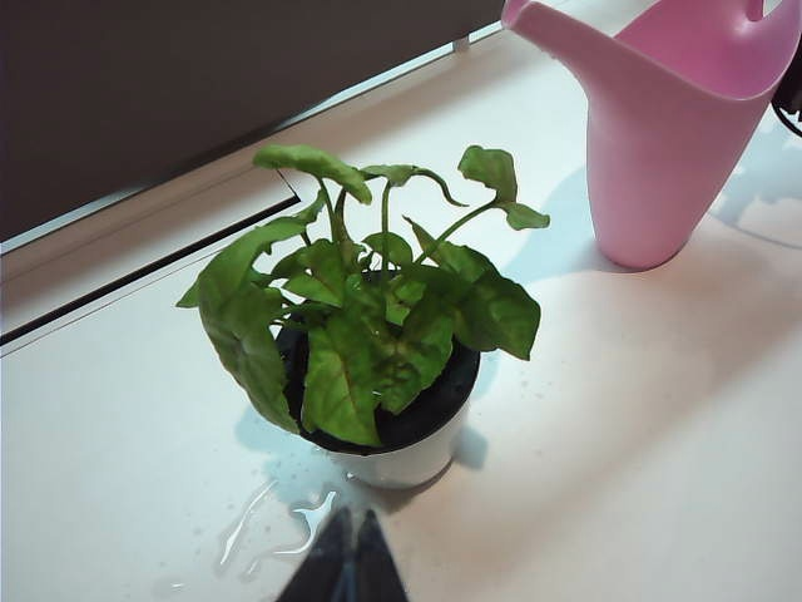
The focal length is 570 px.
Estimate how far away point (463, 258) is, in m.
0.284
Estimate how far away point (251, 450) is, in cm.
46.5
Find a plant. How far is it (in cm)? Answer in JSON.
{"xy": [380, 331], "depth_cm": 27.3}
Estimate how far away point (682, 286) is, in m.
0.514
